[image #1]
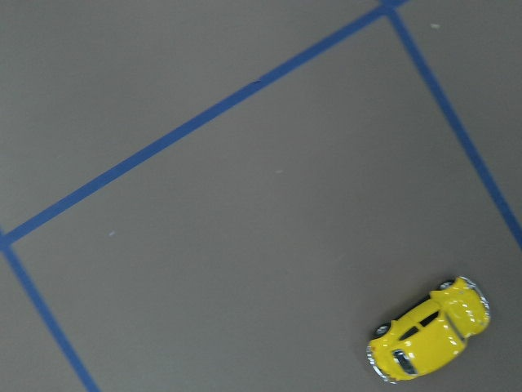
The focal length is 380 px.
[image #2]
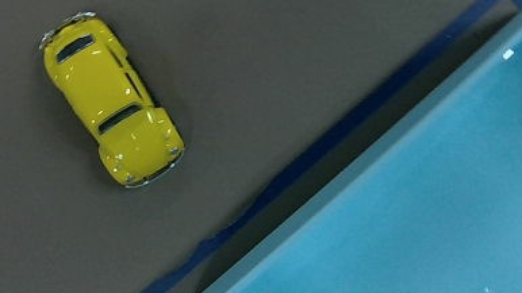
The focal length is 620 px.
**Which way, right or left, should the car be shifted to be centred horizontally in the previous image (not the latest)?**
left

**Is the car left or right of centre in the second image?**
left

